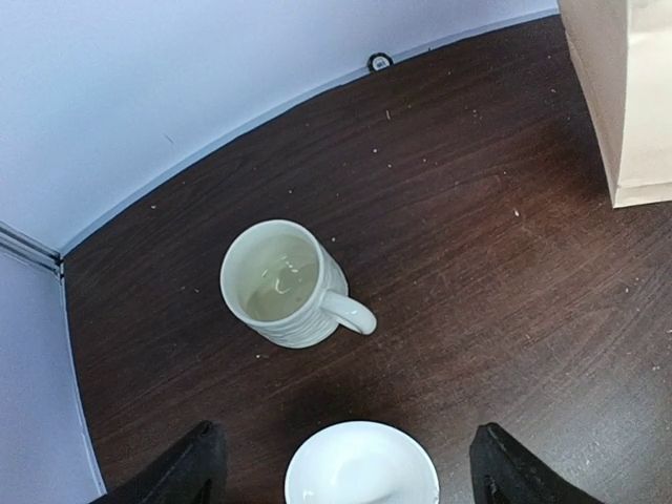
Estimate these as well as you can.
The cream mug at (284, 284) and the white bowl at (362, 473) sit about 0.196 meters from each other.
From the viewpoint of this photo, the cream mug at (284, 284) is 0.349 meters away.
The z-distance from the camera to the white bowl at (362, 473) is 0.274 meters.
